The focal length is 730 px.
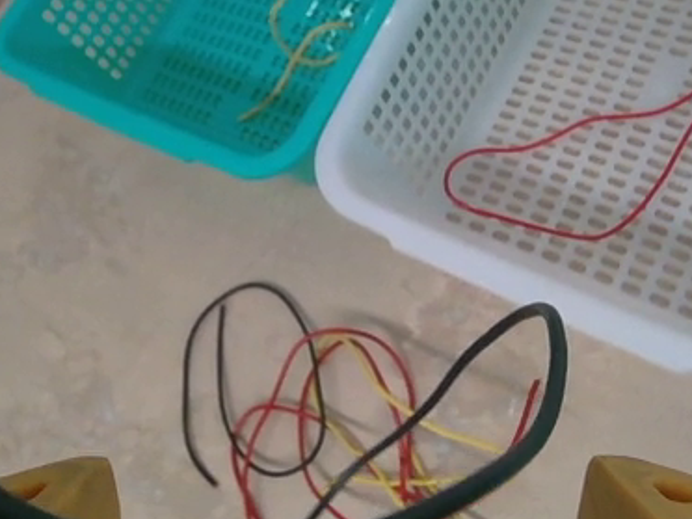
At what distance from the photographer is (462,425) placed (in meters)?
0.418

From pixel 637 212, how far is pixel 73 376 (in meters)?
0.379

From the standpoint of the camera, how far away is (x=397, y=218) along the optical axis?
354 mm

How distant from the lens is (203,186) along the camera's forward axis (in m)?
0.524

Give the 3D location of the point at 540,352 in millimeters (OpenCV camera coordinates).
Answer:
(110, 52, 418)

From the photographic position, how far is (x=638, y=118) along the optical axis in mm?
438

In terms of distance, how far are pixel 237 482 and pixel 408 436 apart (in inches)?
4.29

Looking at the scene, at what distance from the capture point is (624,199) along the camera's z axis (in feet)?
1.396

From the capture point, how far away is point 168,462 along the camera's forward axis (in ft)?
1.521

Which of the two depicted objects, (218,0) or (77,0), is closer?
(77,0)

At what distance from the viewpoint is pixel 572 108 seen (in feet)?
1.487

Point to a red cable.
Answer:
(672, 112)

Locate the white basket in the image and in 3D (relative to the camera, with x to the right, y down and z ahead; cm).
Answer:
[367, 159], at (1.2, -5.5, 39.8)

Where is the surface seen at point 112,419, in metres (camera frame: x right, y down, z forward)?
(-0.154, 0.105, 0.485)

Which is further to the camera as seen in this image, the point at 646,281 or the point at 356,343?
the point at 356,343

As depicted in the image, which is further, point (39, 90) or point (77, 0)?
point (77, 0)

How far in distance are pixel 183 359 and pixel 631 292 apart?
0.280m

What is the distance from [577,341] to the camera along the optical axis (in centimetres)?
41.4
